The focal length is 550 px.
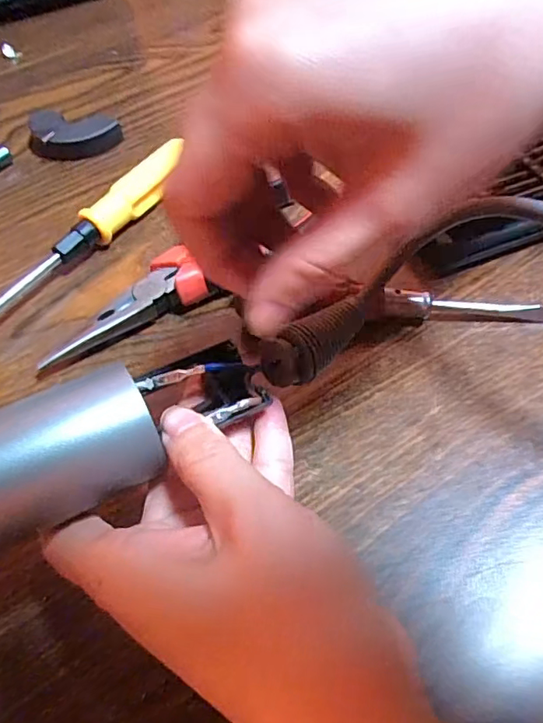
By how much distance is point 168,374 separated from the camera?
7.16 inches

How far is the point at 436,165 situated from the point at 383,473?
11.8 centimetres

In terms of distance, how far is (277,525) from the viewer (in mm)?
137

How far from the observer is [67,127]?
0.342 metres

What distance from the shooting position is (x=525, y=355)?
0.760 feet

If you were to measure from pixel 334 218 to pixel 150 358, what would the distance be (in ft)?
0.434

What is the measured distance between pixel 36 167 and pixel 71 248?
3.86 inches

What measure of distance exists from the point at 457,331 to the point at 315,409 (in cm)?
7.4

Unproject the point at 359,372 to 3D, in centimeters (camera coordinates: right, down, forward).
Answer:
(3.7, 0.5, 23.2)

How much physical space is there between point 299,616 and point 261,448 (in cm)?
6.8

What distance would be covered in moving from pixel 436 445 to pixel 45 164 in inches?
11.10

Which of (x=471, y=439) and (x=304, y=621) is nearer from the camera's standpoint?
(x=304, y=621)

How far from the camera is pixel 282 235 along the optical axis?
0.146 metres

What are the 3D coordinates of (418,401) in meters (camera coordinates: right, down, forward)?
(0.060, 0.016, 0.223)

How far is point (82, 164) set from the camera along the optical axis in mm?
332

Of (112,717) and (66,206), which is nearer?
(112,717)

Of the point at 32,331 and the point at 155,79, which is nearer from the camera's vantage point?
the point at 32,331

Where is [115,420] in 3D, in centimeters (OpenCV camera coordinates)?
(-4.5, 1.7, 15.9)

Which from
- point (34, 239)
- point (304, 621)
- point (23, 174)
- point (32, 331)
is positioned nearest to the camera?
point (304, 621)

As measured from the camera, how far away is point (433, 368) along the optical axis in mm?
231

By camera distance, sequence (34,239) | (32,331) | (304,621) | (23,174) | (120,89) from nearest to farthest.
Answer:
(304,621)
(32,331)
(34,239)
(23,174)
(120,89)

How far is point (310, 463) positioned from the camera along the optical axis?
210 mm

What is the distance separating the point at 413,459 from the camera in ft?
0.682
